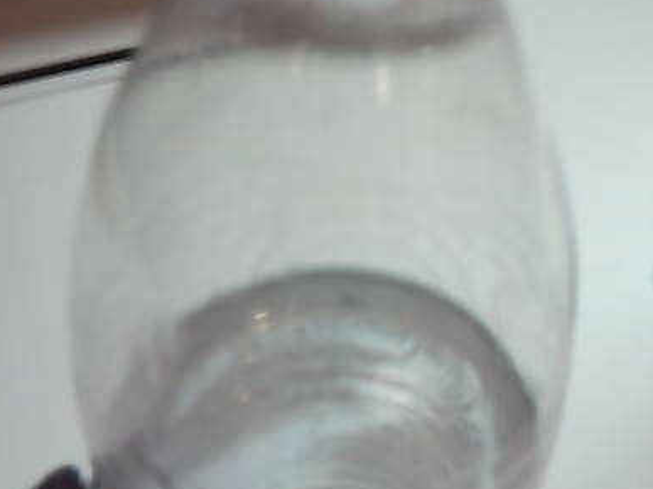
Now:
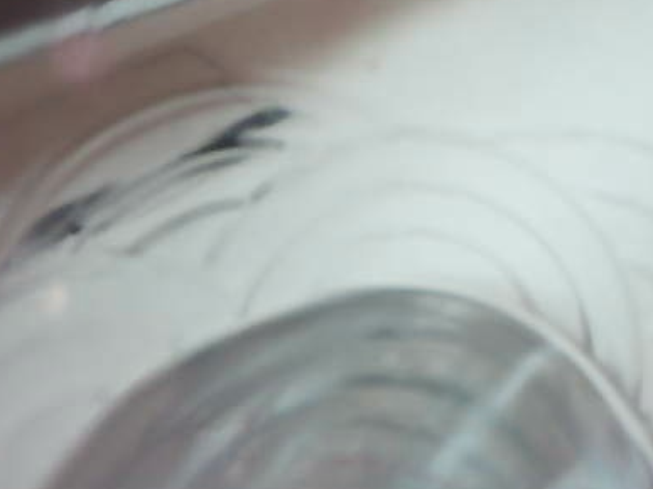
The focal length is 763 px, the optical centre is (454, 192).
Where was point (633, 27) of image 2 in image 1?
out of view
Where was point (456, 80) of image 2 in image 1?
out of view
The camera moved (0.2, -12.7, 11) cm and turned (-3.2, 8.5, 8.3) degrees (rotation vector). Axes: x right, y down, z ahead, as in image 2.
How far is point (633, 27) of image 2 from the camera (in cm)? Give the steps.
Same point in image 1: out of view, so can't triangulate
Estimated depth ≈ 54.6 cm
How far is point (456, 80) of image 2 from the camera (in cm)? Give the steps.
Same point in image 1: out of view, so can't triangulate
Estimated depth ≈ 47.1 cm
